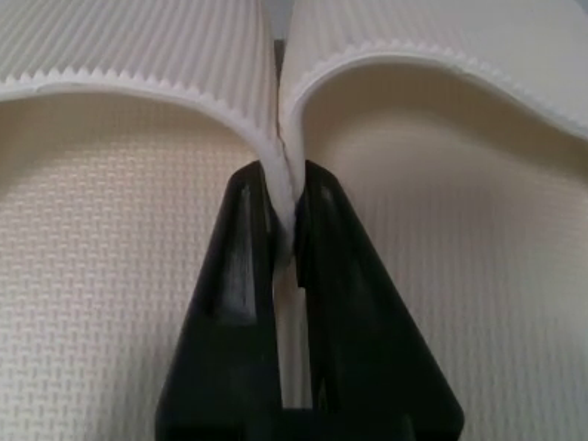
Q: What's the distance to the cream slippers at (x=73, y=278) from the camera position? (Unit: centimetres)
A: Maybe 11.1 centimetres.
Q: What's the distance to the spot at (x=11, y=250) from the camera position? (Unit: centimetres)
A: Maybe 11.7 centimetres.
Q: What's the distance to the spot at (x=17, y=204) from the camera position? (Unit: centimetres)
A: Maybe 12.0 centimetres.
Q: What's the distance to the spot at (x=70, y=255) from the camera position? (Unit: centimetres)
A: Maybe 11.3 centimetres.
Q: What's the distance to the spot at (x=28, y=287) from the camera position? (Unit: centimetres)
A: Maybe 11.3 centimetres.
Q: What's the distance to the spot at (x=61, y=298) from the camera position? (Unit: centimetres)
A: Maybe 11.0 centimetres.
